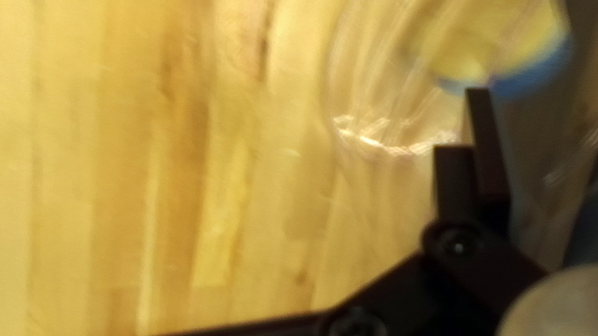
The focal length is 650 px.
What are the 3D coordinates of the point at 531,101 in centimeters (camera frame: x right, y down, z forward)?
(21.0, -6.0, 56.4)

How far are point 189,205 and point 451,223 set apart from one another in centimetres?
39.1

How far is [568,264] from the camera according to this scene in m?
0.687

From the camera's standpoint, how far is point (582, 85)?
1.906 ft

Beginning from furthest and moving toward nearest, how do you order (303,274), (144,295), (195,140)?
(303,274)
(144,295)
(195,140)

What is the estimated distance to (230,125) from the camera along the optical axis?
1.532ft

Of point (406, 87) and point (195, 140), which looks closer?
point (195, 140)

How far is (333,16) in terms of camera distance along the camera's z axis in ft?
1.506

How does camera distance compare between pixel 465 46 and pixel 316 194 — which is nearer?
pixel 465 46

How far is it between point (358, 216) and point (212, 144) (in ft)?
0.474

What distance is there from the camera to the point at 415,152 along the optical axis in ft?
1.764

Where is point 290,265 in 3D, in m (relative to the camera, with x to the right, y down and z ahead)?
(-0.005, 0.079, 0.540)

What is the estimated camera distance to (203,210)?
1.602ft

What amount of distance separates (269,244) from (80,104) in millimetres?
178

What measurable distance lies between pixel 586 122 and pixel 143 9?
0.425 meters

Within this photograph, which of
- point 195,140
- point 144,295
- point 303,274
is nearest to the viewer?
point 195,140

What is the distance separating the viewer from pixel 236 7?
0.432m

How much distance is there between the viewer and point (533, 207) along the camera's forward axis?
62.6cm

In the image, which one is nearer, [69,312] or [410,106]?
[69,312]

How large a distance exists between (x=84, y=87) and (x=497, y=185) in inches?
14.10

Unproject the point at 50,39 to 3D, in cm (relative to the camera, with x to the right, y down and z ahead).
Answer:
(-14.2, -7.5, 40.2)

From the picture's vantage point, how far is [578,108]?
0.592 m

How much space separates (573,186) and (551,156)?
0.058m
